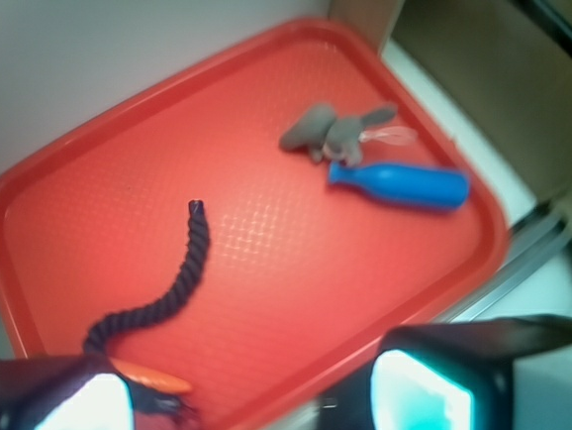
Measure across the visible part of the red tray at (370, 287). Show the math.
Physical size ≈ 29.8 cm
Edge pixels: (145, 91), (323, 387)
Apparent size = sqrt((323 - 145)^2 + (387 - 91)^2) = 345 px
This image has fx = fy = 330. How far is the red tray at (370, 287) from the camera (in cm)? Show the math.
Depth = focal length * physical size / apparent size = 330 * 29.8 / 345 = 28.5 cm
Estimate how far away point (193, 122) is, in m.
0.30
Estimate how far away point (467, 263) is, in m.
0.26
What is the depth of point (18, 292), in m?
0.28
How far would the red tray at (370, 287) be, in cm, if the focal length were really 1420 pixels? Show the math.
Depth = focal length * physical size / apparent size = 1420 * 29.8 / 345 = 122.7 cm
